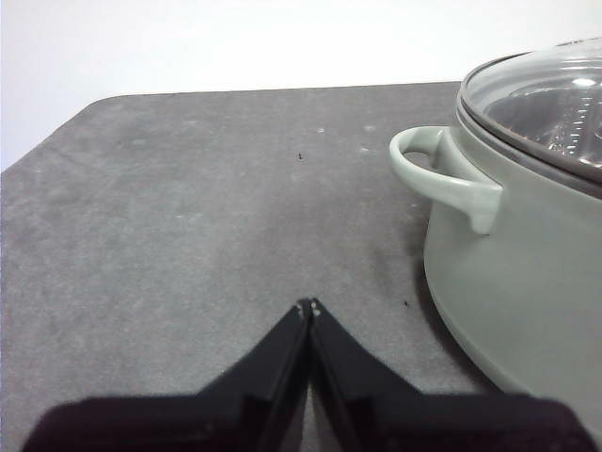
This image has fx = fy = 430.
**Question:** Need the closer of the lid at <546, 98> and point <289, 379> to the camera.
**Answer:** Point <289, 379>.

**Question:** How far does point <321, 76> lie from the point of view of this shot in millimeters? A rough figure will do.
**Answer:** 749 millimetres.

**Question:** How far are the lid at <546, 98> and point <289, 379> from each other in millimeters? A rough figure will do.
**Answer:** 271 millimetres.

**Question:** distance camera point <253, 309>
Measure in millimeters. A rough figure will do.
**Answer:** 302 millimetres.

**Question:** Depth difference? point <20, 308> vs. point <335, 427>. Measure in millimeters. A rough figure will do.
**Answer:** 230 millimetres.

**Question:** Work out how far point <554, 25> is from the camera's viewpoint. Measure in millimeters. A rough figure will do.
**Answer:** 705 millimetres.

**Question:** Tell me the distance from the viewpoint to point <229, 114>. Measure in millimeters. A rough figure will do.
**Answer:** 654 millimetres.

